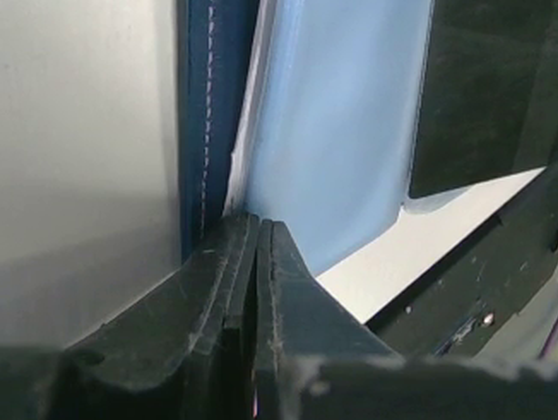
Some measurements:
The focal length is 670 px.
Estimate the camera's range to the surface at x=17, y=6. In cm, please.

The surface at x=17, y=6 sits about 8.8 centimeters away.

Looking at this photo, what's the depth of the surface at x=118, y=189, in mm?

That's 121 millimeters.

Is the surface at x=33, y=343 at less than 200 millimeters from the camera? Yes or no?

yes

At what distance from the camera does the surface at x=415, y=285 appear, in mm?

The surface at x=415, y=285 sits about 288 millimeters away.

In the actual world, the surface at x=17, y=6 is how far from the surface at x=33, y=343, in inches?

Around 2.6 inches, point to point.

